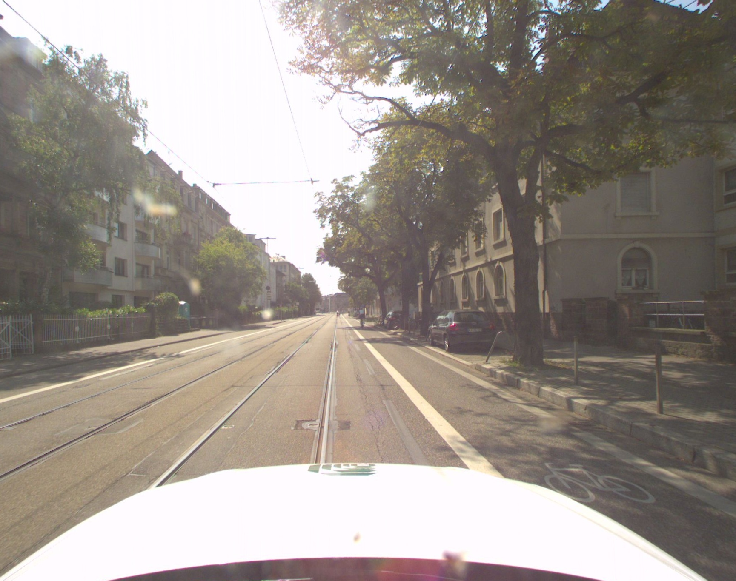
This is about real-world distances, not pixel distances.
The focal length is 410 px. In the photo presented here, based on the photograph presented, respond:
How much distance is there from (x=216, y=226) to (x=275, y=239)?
70.8ft

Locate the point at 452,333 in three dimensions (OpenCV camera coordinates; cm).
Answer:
(292, 153, 1492)

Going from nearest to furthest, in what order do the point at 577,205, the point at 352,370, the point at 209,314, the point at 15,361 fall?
the point at 352,370 < the point at 15,361 < the point at 577,205 < the point at 209,314

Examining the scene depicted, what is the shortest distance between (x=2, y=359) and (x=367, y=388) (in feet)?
44.0

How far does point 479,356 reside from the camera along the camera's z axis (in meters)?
13.5

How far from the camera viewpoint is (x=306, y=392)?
24.7 feet

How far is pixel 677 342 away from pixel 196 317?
35.1 metres

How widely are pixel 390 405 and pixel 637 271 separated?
15035 millimetres

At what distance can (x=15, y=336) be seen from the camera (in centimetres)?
1409

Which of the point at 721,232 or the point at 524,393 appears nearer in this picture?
the point at 524,393

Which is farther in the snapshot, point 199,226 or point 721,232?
point 199,226

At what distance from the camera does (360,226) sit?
30.1 meters

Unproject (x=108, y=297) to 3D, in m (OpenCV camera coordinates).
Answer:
(-19.51, 0.57, 29.41)

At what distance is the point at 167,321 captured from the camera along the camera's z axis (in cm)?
2749

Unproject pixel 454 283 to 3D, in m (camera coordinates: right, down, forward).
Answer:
(6.41, -0.44, 32.27)

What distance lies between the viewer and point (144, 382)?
878cm

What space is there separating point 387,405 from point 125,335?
19.8 metres

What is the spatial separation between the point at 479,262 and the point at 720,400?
65.3ft

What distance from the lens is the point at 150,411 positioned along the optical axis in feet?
19.8

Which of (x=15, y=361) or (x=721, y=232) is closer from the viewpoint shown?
(x=15, y=361)

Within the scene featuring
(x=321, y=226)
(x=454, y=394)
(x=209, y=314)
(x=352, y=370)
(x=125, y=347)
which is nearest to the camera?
(x=454, y=394)

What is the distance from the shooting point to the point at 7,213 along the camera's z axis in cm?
2021

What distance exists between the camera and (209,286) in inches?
1593
